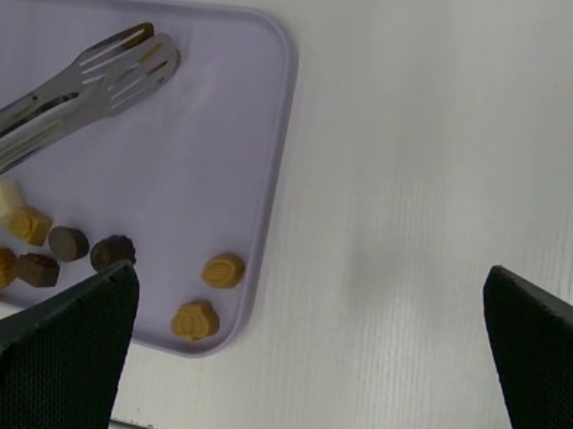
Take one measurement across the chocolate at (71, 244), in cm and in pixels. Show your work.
True size ≈ 2.5 cm
Opposite edges: (49, 244), (88, 244)
Size in pixels = 88 - 49 = 39 px
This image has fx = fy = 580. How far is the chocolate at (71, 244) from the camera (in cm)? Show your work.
Depth = focal length × true size / size in pixels = 580 × 2.5 / 39 = 37.2 cm
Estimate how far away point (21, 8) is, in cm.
40.9
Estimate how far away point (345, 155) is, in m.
0.346
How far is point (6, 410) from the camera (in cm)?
8.8
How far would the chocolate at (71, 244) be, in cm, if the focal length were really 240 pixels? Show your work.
Depth = focal length × true size / size in pixels = 240 × 2.5 / 39 = 15.4 cm
